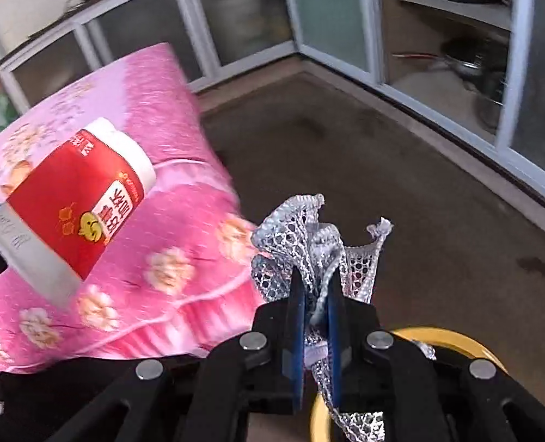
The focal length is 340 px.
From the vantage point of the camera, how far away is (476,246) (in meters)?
0.755

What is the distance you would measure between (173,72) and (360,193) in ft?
2.088

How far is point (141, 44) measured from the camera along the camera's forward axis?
1.240 metres

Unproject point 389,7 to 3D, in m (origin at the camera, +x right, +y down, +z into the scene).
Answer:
(0.367, -0.696, 0.881)

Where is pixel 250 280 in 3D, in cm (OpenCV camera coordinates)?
(-2.4, 6.2, 34.5)

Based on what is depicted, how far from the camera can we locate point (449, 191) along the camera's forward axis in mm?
891

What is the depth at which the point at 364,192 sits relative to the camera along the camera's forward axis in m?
0.986

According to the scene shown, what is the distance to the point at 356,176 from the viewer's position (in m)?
1.032

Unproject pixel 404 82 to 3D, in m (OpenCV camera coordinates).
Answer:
(0.474, -0.500, 1.073)

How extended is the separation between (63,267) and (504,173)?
0.964 m

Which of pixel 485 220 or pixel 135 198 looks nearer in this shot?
pixel 135 198

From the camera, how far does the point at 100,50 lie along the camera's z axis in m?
1.172

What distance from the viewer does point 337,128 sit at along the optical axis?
122.8cm

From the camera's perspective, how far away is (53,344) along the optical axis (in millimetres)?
288

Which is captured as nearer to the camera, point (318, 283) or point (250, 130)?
point (318, 283)

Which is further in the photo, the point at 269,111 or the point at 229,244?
the point at 269,111

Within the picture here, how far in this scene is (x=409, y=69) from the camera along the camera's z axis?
1081 mm

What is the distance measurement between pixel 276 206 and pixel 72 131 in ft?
2.158

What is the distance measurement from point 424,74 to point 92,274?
1243mm

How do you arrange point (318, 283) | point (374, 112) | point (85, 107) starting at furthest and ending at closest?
point (374, 112)
point (85, 107)
point (318, 283)

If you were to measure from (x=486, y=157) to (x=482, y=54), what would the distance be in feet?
1.730

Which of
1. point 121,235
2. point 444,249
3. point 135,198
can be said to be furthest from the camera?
point 444,249

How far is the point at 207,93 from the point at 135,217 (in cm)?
137.4
